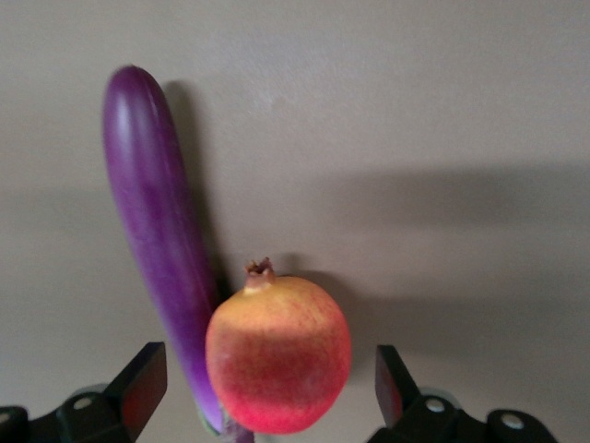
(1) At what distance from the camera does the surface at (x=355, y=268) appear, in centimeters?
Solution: 20.9
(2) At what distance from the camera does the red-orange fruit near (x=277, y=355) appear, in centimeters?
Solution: 15.8
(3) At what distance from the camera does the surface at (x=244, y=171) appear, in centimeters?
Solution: 21.1
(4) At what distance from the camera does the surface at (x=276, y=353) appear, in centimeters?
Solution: 15.8
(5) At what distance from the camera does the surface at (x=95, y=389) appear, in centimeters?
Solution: 11.9
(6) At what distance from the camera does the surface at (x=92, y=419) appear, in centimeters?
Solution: 9.8
